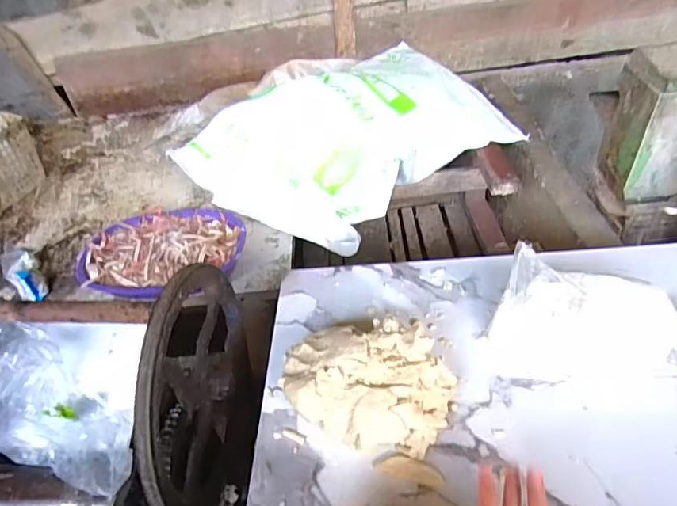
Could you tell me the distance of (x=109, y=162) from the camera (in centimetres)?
128.5

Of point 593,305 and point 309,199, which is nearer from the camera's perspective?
point 593,305

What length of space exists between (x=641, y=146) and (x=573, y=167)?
894mm

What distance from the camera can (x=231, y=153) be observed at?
1.02 metres

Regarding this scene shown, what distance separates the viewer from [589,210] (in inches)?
38.33

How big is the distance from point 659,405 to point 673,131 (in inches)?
22.55

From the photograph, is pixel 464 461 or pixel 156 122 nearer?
pixel 464 461

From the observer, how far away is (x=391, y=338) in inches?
18.26

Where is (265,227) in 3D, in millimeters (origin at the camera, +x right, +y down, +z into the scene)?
(-154, -53, 1021)

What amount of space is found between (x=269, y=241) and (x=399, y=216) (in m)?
0.42

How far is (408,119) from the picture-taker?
0.99 metres

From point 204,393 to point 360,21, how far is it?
1231 millimetres

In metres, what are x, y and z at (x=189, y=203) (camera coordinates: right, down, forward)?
(-0.345, -0.114, 1.132)

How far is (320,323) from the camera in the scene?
0.57 meters

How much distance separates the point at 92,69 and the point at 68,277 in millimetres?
737

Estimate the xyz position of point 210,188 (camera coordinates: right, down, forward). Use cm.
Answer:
(-27.0, -13.5, 102.5)

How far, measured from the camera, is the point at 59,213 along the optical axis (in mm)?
1140

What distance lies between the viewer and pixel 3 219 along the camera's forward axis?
1144 millimetres

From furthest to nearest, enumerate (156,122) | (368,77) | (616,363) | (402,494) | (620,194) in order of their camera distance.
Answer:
(156,122) > (368,77) > (620,194) > (616,363) > (402,494)

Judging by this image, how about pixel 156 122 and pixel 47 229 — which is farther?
pixel 156 122

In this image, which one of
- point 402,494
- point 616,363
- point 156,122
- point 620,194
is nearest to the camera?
point 402,494

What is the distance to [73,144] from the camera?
4.474 feet

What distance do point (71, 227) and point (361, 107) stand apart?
0.70m
